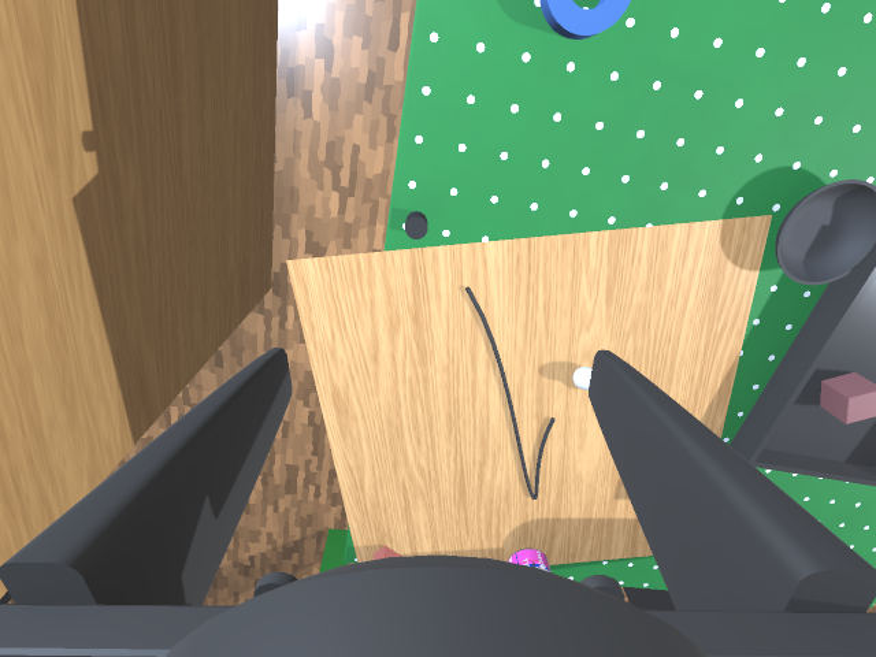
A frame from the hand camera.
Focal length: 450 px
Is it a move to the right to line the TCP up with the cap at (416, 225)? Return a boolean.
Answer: False
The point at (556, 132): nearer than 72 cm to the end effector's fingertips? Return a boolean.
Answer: True
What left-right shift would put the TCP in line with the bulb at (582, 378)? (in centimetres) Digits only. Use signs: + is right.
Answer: 14.2
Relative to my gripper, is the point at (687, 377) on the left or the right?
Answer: right
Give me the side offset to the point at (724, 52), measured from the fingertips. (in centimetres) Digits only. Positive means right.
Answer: 22.2
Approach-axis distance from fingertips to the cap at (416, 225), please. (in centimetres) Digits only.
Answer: 26.3
